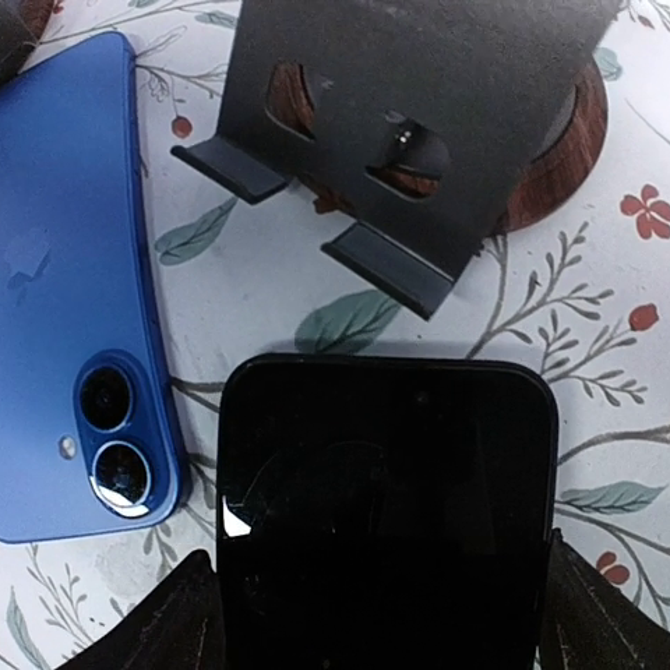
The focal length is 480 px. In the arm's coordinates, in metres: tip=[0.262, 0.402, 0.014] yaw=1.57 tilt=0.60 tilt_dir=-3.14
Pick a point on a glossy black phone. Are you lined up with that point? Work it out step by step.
Glossy black phone: pixel (385, 517)
Where the gripper would land, going straight down: (381, 575)
Gap right in the picture ≈ 0.001 m
Gap up in the picture ≈ 0.015 m
Picture right, in the arm's axes = (cos(yaw), sin(yaw)) = (cos(1.57), sin(1.57)) = (0.001, 1.000)
Picture up, in the arm's axes = (-sin(yaw), cos(yaw)) = (-1.000, 0.001)
Move = gap right × picture right + gap up × picture up = 0.001 × (0.001, 1.000) + 0.015 × (-1.000, 0.001) = (-0.015, 0.001) m
Goal = tip + move = (0.262, 0.402) + (-0.015, 0.001) = (0.247, 0.403) m
Distance to move = √((-0.015)² + 0.001²) = 0.015 m
Lined up (within 0.02 m)? 0.015 < 0.02, so yes
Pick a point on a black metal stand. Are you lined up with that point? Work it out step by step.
Black metal stand: pixel (401, 126)
Where the gripper would land, going straight down: (381, 575)
Gap right in the picture ≈ 0.007 m
Gap up in the picture ≈ 0.089 m
Picture right, in the arm's axes = (cos(yaw), sin(yaw)) = (cos(1.57), sin(1.57)) = (0.001, 1.000)
Picture up, in the arm's axes = (-sin(yaw), cos(yaw)) = (-1.000, 0.001)
Move = gap right × picture right + gap up × picture up = 0.007 × (0.001, 1.000) + 0.089 × (-1.000, 0.001) = (-0.089, 0.007) m
Goal = tip + move = (0.262, 0.402) + (-0.089, 0.007) = (0.173, 0.409) m
Distance to move = √((-0.089)² + 0.007²) = 0.089 m
Lined up (within 0.02 m)? 0.089 ≥ 0.02, so no
